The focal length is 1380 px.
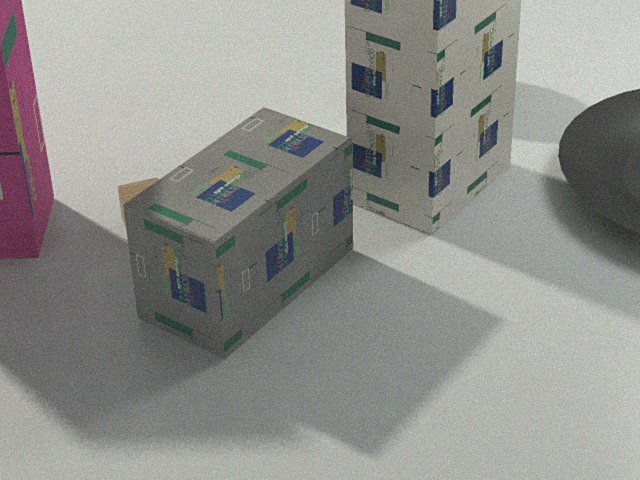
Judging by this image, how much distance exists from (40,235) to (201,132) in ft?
0.502

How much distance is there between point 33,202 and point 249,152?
0.138m

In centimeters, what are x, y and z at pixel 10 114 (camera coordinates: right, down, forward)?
(-17.0, -6.9, 75.5)

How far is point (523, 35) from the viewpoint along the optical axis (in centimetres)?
102.5

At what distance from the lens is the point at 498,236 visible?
2.689 feet

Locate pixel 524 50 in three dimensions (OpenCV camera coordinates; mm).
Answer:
(149, -138, 1006)

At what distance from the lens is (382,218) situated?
0.838 meters

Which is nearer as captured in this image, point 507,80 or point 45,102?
point 507,80

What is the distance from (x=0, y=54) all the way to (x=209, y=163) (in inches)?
4.92

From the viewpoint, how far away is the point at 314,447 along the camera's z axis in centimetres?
68.0

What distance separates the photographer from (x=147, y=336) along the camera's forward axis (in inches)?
29.62

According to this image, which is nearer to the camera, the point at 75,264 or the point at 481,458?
the point at 481,458

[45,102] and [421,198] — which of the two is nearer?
[421,198]

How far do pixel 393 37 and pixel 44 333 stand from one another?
252mm

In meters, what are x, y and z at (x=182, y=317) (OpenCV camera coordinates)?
(-0.074, 0.042, 0.738)

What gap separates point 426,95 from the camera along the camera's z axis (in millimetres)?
770

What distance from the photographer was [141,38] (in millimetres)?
1036

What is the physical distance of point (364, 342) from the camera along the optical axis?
744mm

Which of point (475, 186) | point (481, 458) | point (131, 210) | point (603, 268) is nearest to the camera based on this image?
point (481, 458)

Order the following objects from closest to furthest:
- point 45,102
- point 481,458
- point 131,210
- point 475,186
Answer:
point 481,458 → point 131,210 → point 475,186 → point 45,102

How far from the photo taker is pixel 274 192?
724mm

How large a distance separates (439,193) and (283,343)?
0.139 m

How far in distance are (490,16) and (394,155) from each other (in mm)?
97
